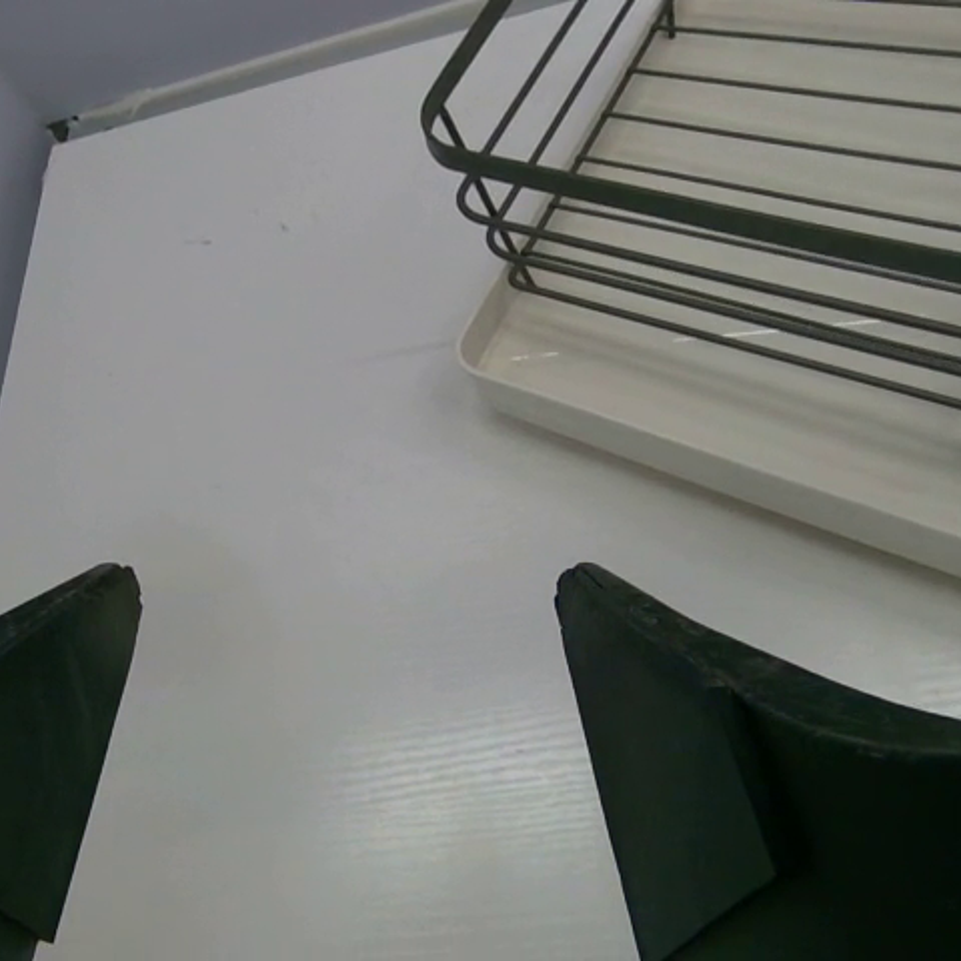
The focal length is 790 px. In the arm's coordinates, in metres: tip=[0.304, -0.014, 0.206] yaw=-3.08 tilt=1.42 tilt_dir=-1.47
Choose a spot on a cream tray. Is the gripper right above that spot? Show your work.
Cream tray: at (669, 401)
Spot straight below the gripper: (486, 762)
Offset right in the picture ≈ 0.090 m
Offset up in the picture ≈ 0.134 m
Picture right, in the arm's axes = (cos(yaw), sin(yaw)) = (cos(-3.08), sin(-3.08)) = (-0.998, -0.062)
Picture up, in the arm's axes = (-sin(yaw), cos(yaw)) = (0.062, -0.998)
Move = offset right × picture right + offset up × picture up = 0.090 × (-0.998, -0.062) + 0.134 × (0.062, -0.998) = (-0.082, -0.139) m
Goal = tip + move = (0.304, -0.014) + (-0.082, -0.139) = (0.222, -0.153) m
Distance to move = √((-0.082)² + (-0.139)²) = 0.161 m
Lined up (within 0.02 m)? 0.161 ≥ 0.02, so no
